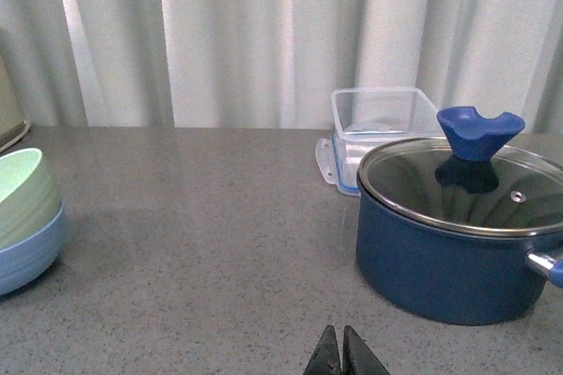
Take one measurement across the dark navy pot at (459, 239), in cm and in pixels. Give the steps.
Actual size ≈ 16.5 cm
Edges: (464, 107), (509, 319)
Size in the image = √((509 - 464)² + (319 - 107)²) = 217 px
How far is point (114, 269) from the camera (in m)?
0.386
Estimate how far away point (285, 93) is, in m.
0.700
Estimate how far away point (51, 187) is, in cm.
34.4
